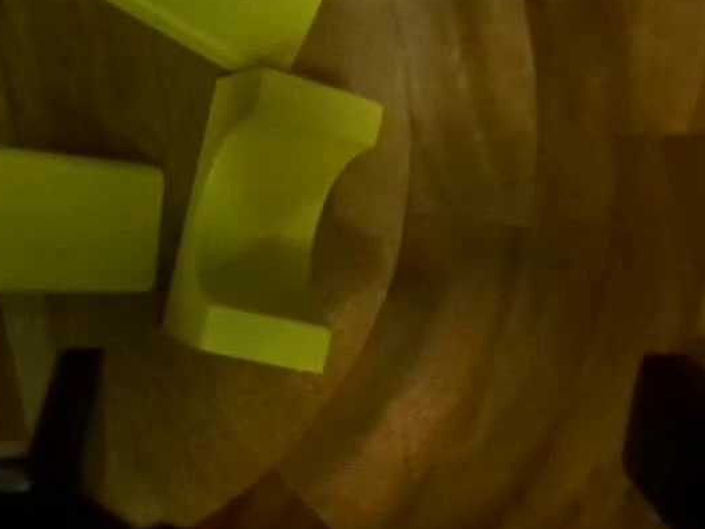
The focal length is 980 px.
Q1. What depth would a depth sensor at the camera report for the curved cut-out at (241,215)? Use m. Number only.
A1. 0.221

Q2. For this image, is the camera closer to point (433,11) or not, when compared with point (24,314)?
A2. no

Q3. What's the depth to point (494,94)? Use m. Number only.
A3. 0.244

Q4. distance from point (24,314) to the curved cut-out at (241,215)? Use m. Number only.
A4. 0.054

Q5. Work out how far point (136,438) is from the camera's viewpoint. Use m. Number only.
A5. 0.224

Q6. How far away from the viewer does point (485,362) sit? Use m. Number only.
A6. 0.244

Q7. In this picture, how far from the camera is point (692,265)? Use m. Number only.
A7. 0.217

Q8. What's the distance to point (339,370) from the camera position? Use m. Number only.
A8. 0.245

